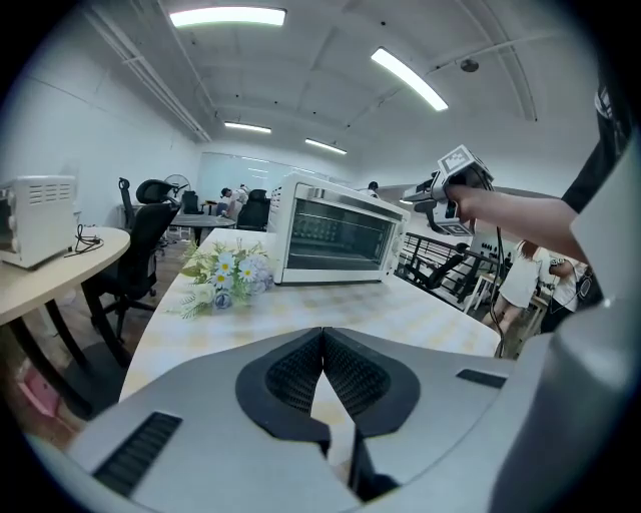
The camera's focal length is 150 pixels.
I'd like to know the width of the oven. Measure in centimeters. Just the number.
26.3

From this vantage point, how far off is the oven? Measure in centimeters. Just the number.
41.0

